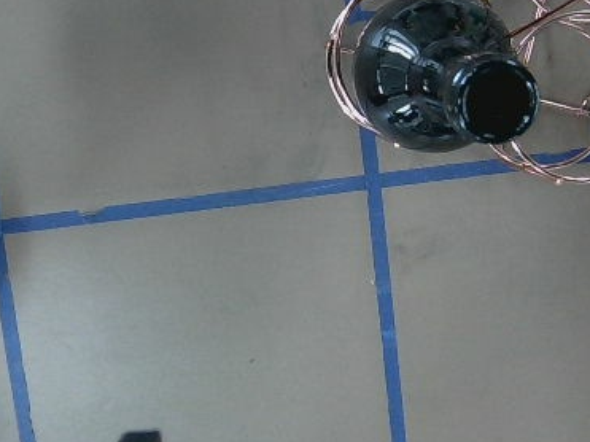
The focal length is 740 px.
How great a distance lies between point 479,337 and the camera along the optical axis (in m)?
0.498

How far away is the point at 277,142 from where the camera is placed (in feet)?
1.552

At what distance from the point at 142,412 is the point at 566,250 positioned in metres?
0.303

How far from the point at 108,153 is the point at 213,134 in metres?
0.068

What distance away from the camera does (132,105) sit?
46.8cm

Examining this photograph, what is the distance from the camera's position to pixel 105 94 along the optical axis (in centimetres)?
46.6

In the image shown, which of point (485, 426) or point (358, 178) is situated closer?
point (358, 178)

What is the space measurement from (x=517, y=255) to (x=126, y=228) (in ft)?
0.847

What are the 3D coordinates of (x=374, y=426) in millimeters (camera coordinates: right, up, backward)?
(54, -139, -508)

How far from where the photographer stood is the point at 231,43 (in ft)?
1.514

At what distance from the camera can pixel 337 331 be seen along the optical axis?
49.6 centimetres

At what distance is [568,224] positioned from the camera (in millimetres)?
485

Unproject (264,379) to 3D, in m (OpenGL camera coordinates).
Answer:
(-0.020, -0.105, -0.501)

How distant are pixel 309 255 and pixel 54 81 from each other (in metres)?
0.195

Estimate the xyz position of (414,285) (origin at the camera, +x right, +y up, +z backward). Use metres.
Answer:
(0.080, -0.043, -0.491)

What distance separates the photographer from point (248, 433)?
50.8 cm

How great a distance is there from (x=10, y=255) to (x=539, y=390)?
0.363 metres

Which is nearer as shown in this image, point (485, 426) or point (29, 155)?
point (29, 155)

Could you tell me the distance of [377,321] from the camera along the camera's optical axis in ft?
1.625

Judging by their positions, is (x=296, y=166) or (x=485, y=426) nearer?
(x=296, y=166)

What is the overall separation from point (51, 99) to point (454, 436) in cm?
34.7
